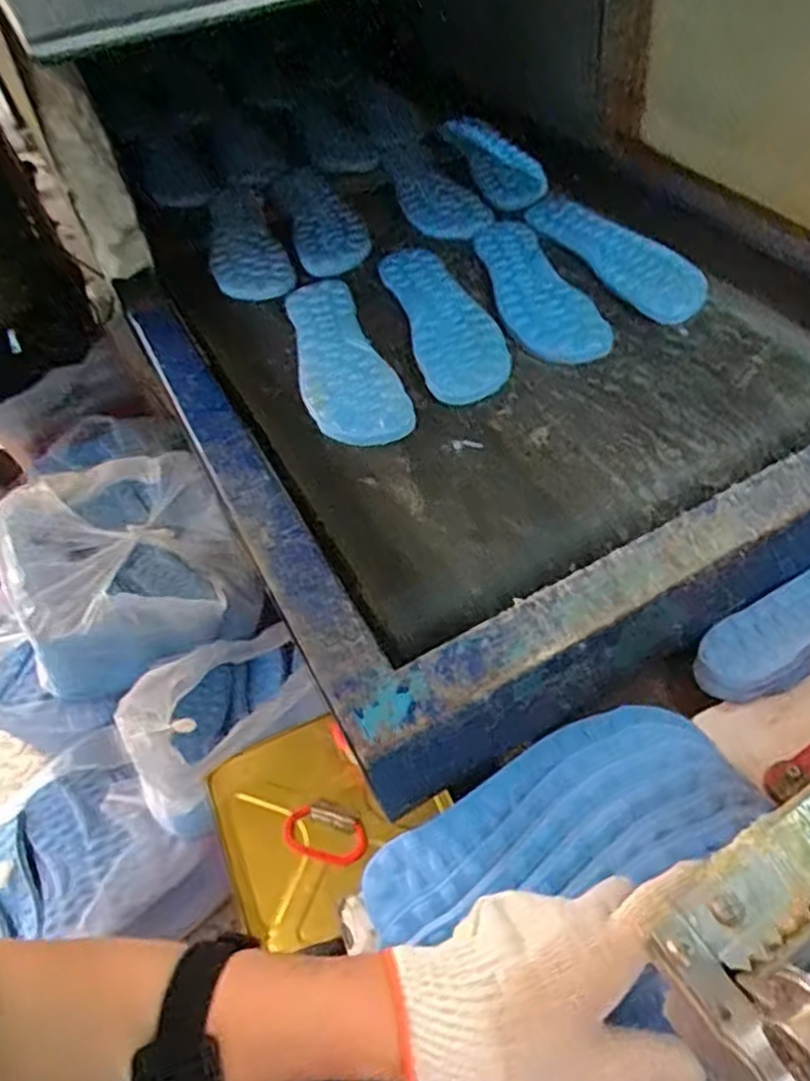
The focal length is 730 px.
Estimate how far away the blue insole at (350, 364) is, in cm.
65.0
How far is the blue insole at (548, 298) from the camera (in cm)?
70.6
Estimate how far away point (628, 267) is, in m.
0.733
